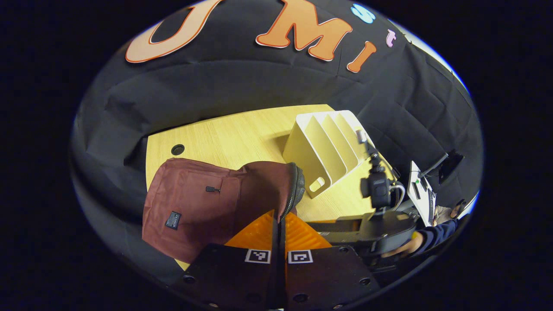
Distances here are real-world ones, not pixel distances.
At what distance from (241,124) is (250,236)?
588mm

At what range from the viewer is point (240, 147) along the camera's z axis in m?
0.523

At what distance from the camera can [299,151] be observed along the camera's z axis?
0.436 meters

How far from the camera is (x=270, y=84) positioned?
509 millimetres

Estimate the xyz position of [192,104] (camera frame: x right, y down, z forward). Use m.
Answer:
(-0.317, -0.236, 0.420)

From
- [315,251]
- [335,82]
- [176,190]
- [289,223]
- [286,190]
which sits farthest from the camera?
[335,82]

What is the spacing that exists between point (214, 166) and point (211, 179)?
0.042 m

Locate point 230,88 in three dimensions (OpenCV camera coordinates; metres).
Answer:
(-0.169, -0.302, 0.439)

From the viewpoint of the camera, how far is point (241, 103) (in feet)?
1.846

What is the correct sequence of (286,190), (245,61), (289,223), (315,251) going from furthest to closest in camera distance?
1. (245,61)
2. (286,190)
3. (289,223)
4. (315,251)

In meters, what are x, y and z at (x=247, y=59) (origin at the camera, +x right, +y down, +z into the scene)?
(-0.092, -0.371, 0.333)

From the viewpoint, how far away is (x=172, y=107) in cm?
37.5

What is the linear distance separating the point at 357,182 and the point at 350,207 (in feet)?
0.514

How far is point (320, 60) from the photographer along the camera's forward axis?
43.0 cm

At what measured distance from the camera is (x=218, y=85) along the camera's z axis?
39.9 centimetres

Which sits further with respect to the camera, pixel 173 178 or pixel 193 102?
pixel 193 102

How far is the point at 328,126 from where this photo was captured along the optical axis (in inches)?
19.73

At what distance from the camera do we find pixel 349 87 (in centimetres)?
73.3

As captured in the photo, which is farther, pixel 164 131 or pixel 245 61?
pixel 164 131

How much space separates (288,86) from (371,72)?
0.674 metres

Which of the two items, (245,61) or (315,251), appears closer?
(315,251)

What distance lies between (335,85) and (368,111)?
745 millimetres

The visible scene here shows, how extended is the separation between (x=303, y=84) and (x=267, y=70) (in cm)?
24.9
